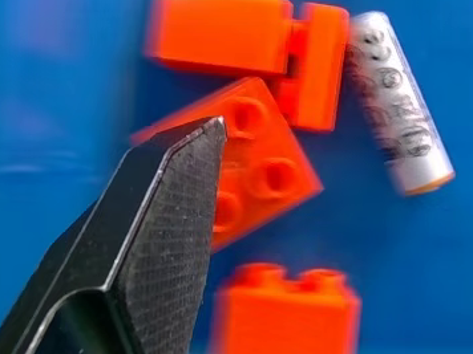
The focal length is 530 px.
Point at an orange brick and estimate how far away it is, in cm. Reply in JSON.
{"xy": [320, 64], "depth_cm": 13.2}
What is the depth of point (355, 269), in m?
0.139
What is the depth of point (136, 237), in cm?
6.2
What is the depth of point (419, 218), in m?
0.144
